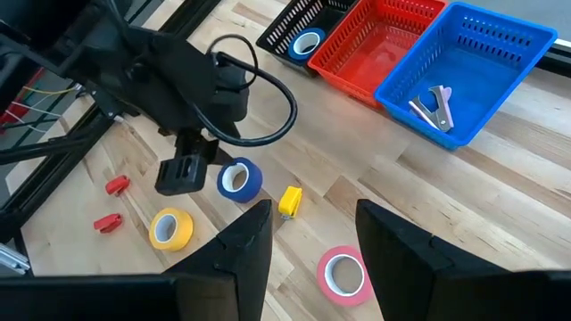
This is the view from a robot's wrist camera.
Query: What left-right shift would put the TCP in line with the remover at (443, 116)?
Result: right 16.8cm
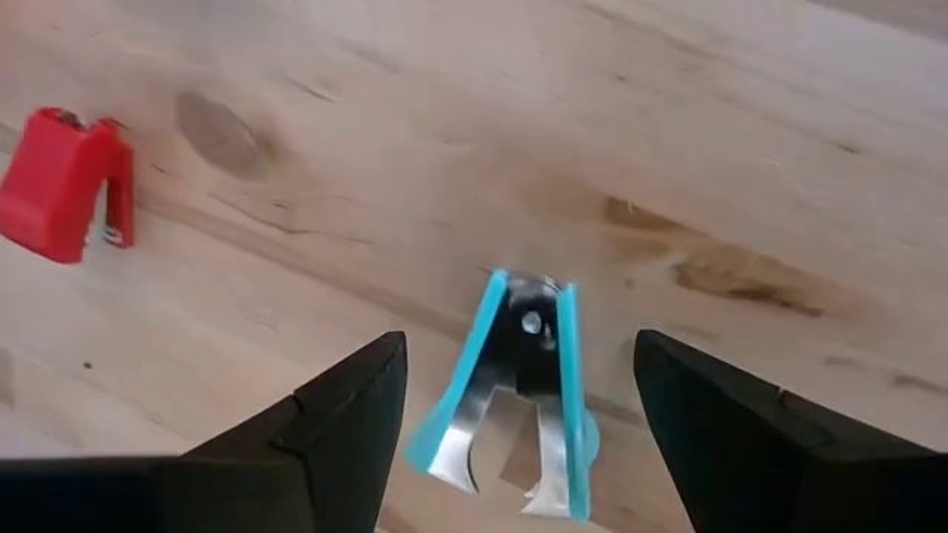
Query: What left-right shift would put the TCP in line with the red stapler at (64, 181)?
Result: left 12.0cm
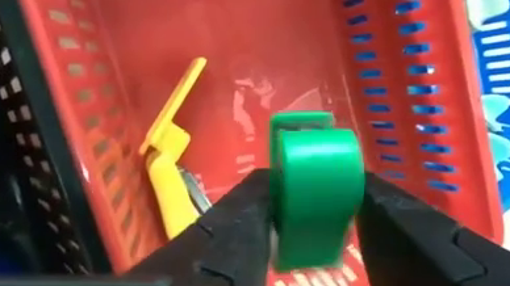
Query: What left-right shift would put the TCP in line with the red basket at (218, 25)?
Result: left 3.0cm
